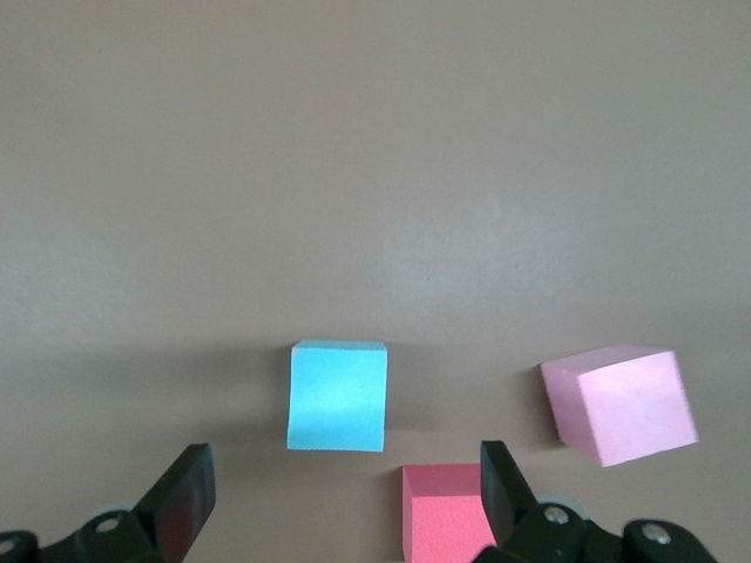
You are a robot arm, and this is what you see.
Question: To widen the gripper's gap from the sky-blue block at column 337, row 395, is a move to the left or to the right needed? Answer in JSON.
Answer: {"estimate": "right"}

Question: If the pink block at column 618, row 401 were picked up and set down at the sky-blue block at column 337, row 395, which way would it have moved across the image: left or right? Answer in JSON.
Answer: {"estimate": "left"}

